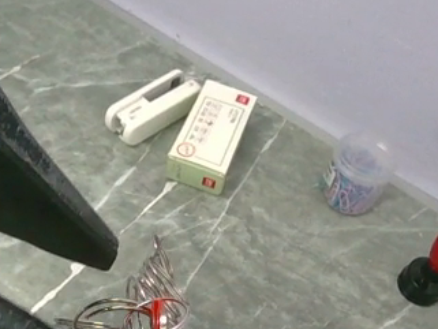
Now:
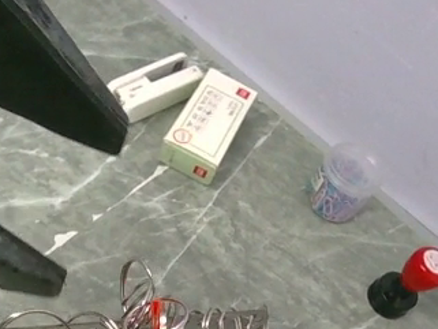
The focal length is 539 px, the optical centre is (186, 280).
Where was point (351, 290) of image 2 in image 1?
[379, 281]
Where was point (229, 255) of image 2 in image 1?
[249, 262]
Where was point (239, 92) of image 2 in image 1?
[238, 98]
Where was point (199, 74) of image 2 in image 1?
[197, 87]
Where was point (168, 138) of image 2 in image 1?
[172, 153]
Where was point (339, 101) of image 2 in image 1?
[341, 94]
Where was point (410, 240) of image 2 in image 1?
[435, 223]
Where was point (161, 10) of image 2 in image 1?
[153, 32]
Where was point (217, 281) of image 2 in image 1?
[239, 290]
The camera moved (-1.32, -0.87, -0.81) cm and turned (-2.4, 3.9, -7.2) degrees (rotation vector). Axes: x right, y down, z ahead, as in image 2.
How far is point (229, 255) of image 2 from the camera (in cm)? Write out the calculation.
In image 1: (249, 262)
Lens distortion: small
With the camera's turn undone = (249, 262) rotated by (2.4, -3.9, 7.2) degrees = (215, 245)
Parallax in x = 215 − 229 = -14 px
Pixels from centre = 215 − 186 = 29 px
Depth = (focal length × move right − pixels from centre × move ahead) / parallax = (539 × (-1.32) − 29 × (-0.81)) / (-14) = (-711.48 − (-23.49)) / (-14) = -687.99 / (-14) = 49.1 cm
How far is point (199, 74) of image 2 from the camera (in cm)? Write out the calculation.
In image 1: (197, 87)
Lens distortion: small
With the camera's turn undone = (197, 87) rotated by (2.4, -3.9, 7.2) degrees = (186, 62)
Parallax in x = 186 − 199 = -13 px
Pixels from centre = 186 − 186 = 0 px
Depth = (focal length × move right − pixels from centre × move ahead) / parallax = (539 × (-1.32) − 0 × (-0.81)) / (-13) = (-711.48 − 0) / (-13) = -711.48 / (-13) = 54.7 cm
